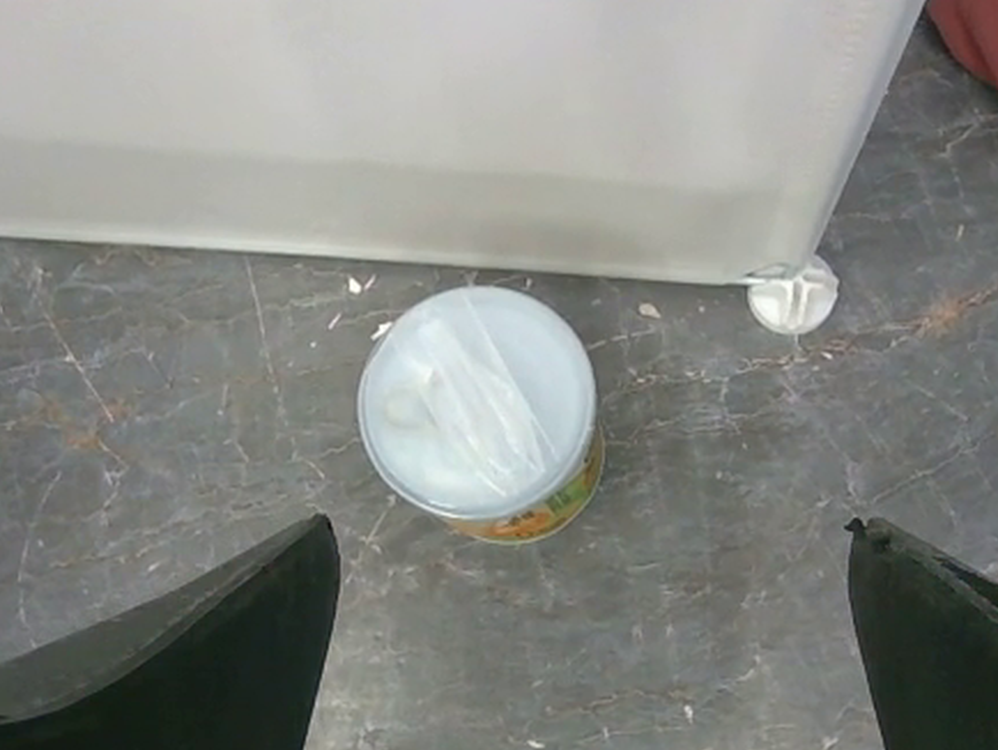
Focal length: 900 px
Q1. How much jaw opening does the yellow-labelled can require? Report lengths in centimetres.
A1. 7.6

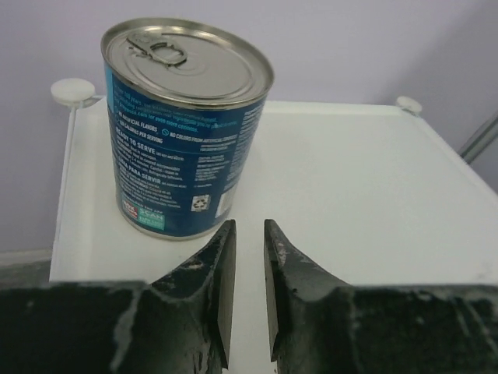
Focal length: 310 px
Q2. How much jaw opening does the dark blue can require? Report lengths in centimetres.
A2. 7.8

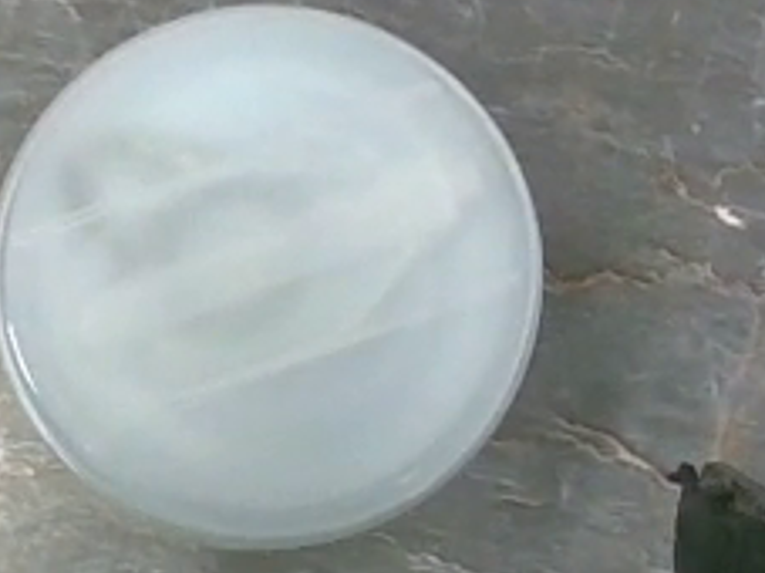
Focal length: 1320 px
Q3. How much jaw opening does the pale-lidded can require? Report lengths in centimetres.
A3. 6.7

